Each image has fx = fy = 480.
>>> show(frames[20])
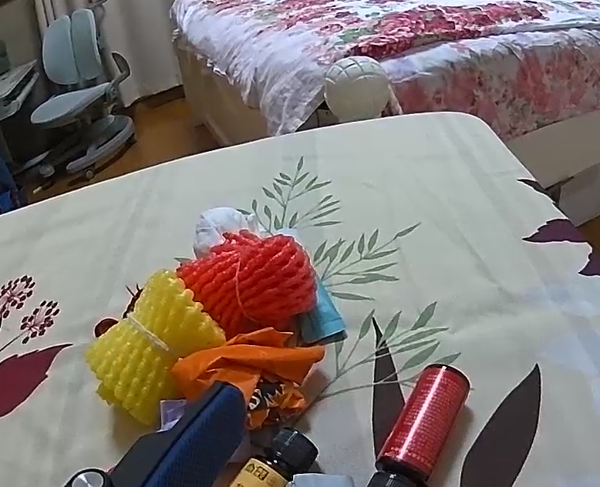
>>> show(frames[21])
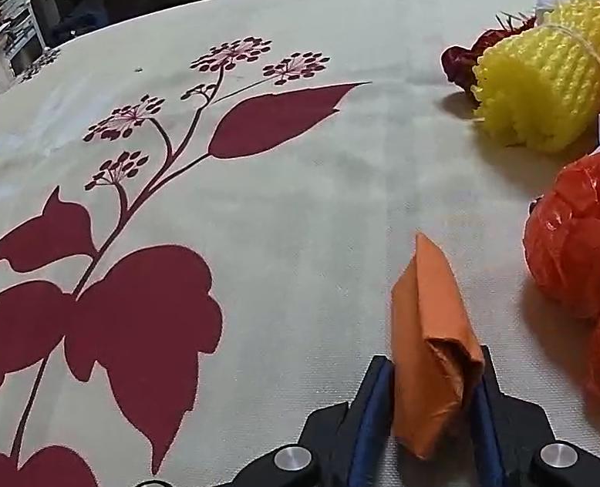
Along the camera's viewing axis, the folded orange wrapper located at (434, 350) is 9.4 centimetres out.
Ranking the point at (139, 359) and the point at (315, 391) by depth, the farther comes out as the point at (139, 359).
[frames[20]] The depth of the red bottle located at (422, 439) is 17.1 centimetres.
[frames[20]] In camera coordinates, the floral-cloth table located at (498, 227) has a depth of 29.9 centimetres.
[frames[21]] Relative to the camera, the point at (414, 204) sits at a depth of 16.9 centimetres.
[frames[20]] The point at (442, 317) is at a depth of 24.7 centimetres.
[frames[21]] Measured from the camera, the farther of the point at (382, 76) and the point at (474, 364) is the point at (382, 76).
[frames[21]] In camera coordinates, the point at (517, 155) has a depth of 17.6 centimetres.
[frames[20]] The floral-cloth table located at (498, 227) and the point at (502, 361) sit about 11.5 centimetres from each other.
